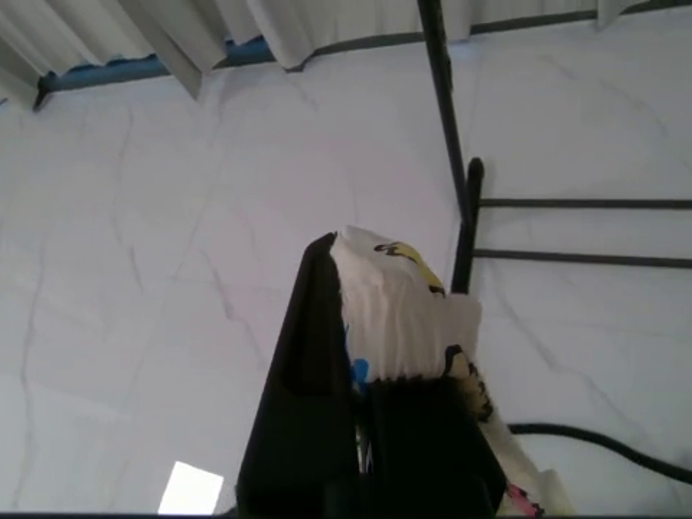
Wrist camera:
camera-nearest of the spot at x=633, y=460 and the spot at x=206, y=447: the spot at x=633, y=460
camera-nearest of the spot at x=235, y=209 and the spot at x=662, y=134: the spot at x=662, y=134
camera-nearest of the spot at x=604, y=202 and the spot at x=384, y=87: the spot at x=604, y=202
the spot at x=604, y=202 / the spot at x=384, y=87 distance: 74.7 centimetres
sensor-to-spot at x=568, y=120 distance: 126.6 centimetres
